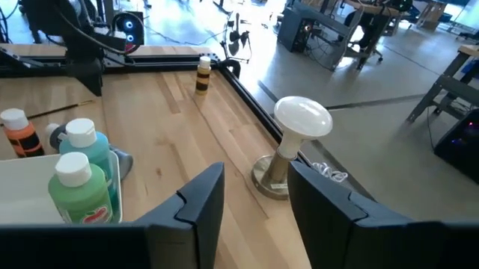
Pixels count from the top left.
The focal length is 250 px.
From the camera's view, if a tape measure were pulled out from the white cap @ (72,167) to reach the gripper, which way would it extend, right or left? -> right
If the gripper's shell got scuffed by the green bottle @ (77,184), which side, right or left in the camera's view, would the scuff least likely be on? -> right
Is a rightward sweep from the image centre the one that risks meeting the white cap @ (72,167)? -> no
In a per-half count of items, which half's total, left or right, does the green bottle @ (77,184) add to? -> left
